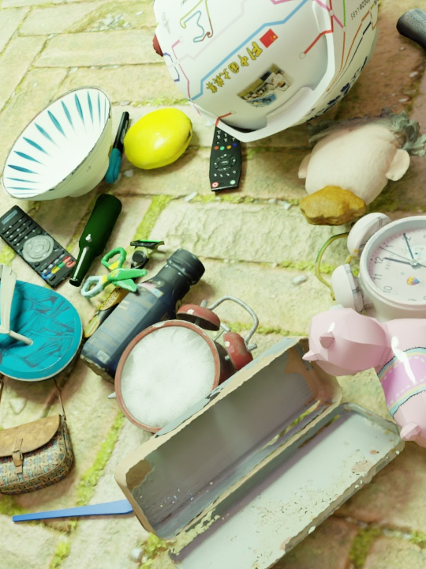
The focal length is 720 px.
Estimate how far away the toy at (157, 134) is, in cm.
92.1
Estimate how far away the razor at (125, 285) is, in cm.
81.4
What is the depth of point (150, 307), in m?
0.73
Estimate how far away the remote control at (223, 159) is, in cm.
88.5
